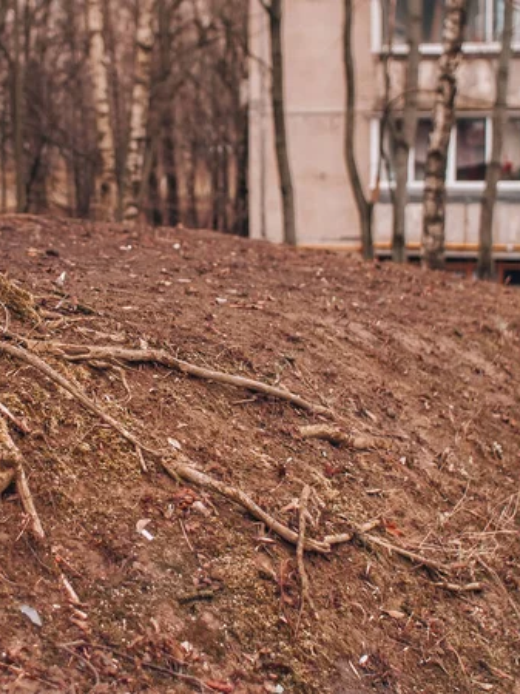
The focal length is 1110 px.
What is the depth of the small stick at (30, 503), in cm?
440.0
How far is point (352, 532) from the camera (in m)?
5.088
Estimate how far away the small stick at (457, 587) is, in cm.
522.3
